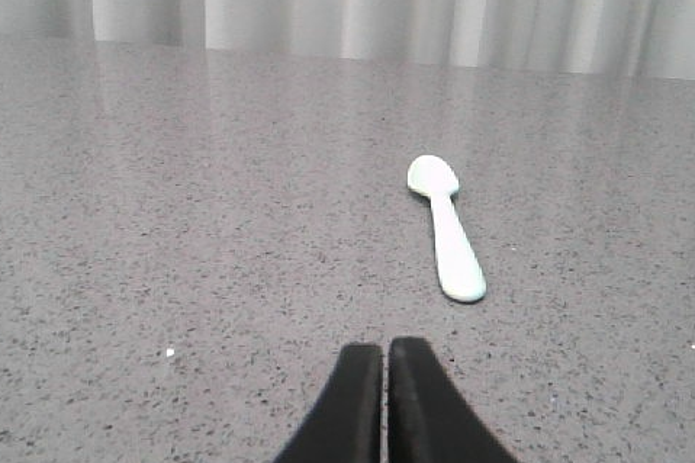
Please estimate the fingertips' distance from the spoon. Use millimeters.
341 millimeters
